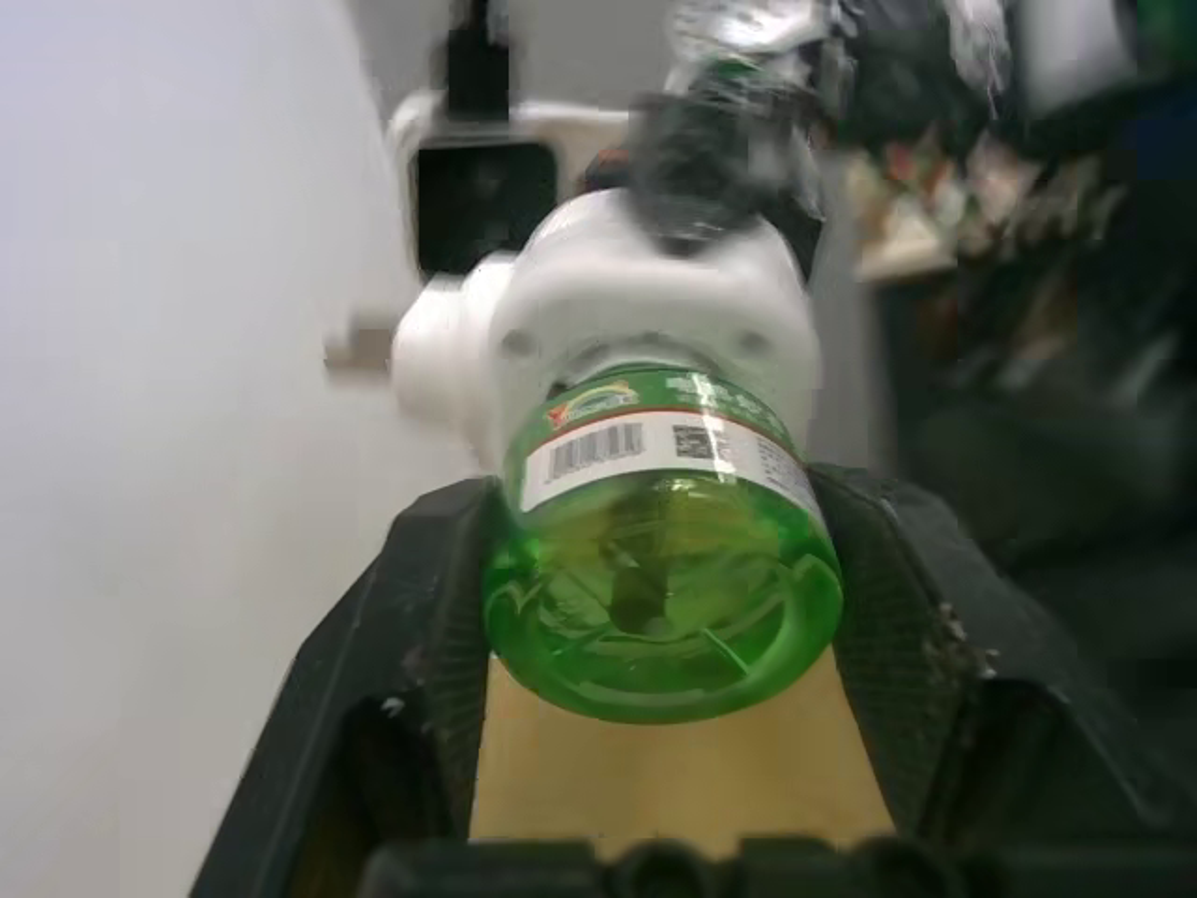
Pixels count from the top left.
Planning a pinch grasp: is the green liquid bottle near x=663, y=571 narrower than the 8 cm finger gap?
A: No B: Yes
Answer:
B
depth of the green liquid bottle near x=663, y=571
A: 8.5 cm B: 6.0 cm
Answer:
A
